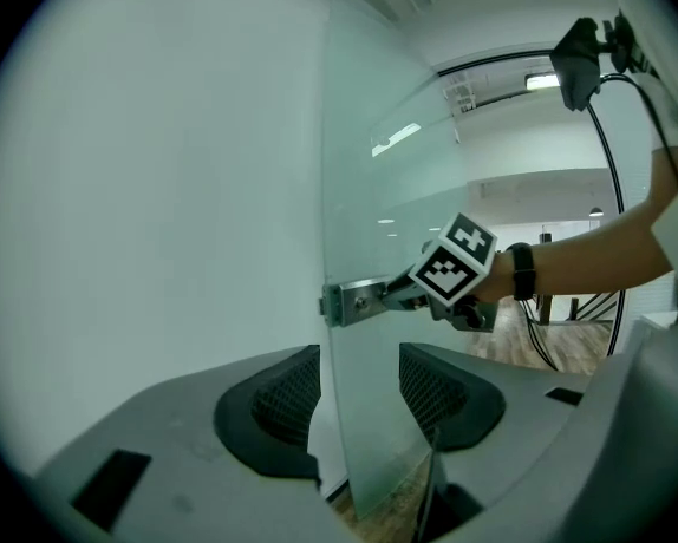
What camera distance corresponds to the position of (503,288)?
0.522 ft

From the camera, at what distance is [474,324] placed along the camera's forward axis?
0.21m

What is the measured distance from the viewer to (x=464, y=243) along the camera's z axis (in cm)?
15.2

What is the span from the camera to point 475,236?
0.511 feet

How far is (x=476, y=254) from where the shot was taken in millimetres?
146

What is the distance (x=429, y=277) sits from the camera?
0.18 metres

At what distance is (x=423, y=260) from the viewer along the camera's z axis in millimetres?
178

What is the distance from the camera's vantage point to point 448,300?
0.18 metres

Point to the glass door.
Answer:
[383,195]
